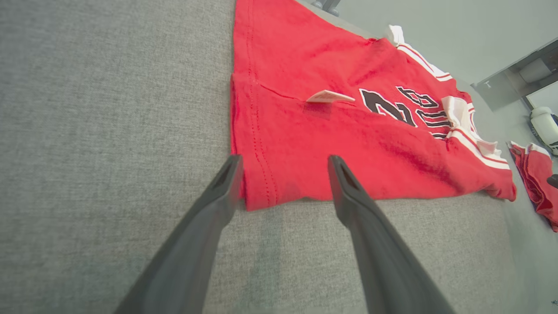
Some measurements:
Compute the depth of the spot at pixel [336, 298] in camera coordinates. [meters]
0.135 meters
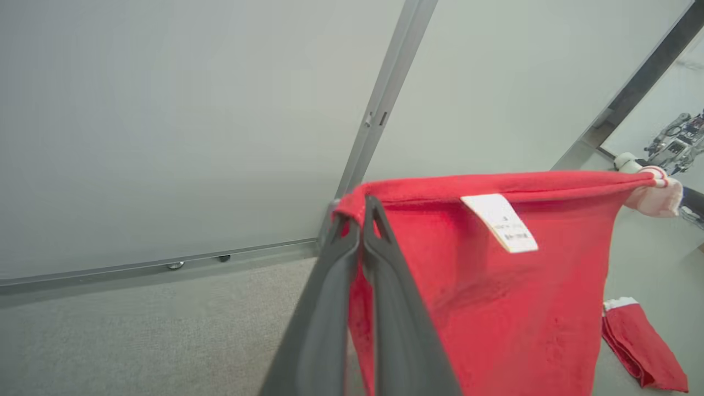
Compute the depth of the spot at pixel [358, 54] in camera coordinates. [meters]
0.488 meters
